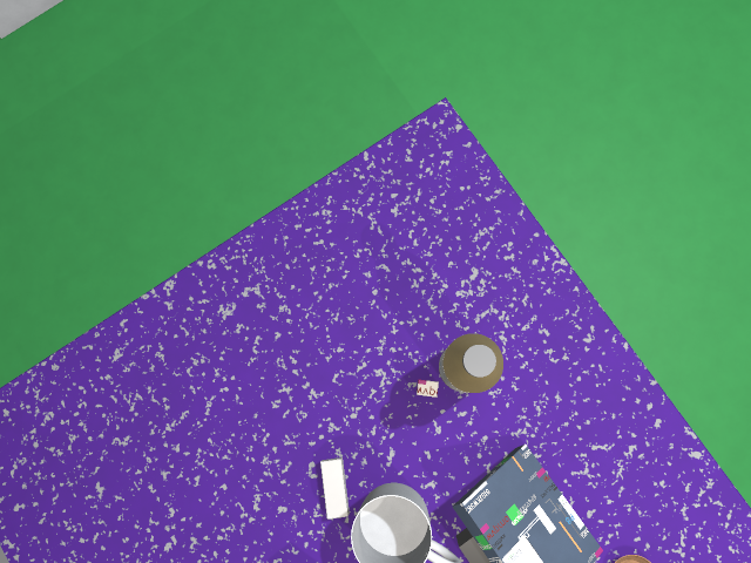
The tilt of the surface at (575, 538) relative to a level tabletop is 33°.
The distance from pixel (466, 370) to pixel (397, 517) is 261 mm.
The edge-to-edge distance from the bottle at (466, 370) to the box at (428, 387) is 7 mm.
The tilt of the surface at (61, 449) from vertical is 90°.
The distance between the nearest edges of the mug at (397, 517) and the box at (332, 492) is 12 mm.
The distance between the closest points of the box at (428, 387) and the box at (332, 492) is 118 mm.
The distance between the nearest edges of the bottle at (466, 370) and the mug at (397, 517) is 126 mm.
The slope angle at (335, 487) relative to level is 0°.
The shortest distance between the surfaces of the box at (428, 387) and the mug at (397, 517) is 107 mm.
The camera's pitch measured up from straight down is 10°.
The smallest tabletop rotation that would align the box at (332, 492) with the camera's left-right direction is 82°.
